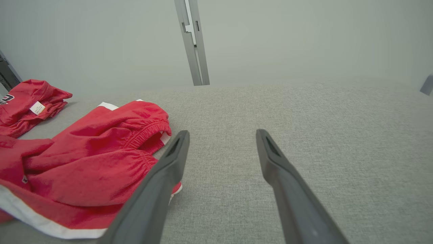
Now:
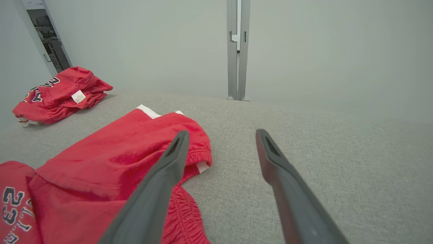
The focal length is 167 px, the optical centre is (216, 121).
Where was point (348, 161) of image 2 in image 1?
[289, 112]
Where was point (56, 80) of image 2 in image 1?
[10, 96]
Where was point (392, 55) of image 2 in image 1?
[327, 24]
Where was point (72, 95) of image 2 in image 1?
[30, 108]
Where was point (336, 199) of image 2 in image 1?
[279, 140]
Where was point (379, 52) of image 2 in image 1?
[316, 23]
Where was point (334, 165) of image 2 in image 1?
[278, 117]
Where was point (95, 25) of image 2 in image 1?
[42, 37]
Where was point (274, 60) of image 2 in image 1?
[228, 45]
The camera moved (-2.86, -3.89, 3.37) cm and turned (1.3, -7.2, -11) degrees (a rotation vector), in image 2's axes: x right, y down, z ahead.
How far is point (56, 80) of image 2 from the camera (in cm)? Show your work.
In image 1: (10, 96)
Lens distortion: too large to triangulate
Depth by eye ≈ 44.4 cm
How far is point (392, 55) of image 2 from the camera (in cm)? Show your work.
In image 1: (327, 24)
Lens distortion: too large to triangulate
Depth by eye ≈ 49.8 cm
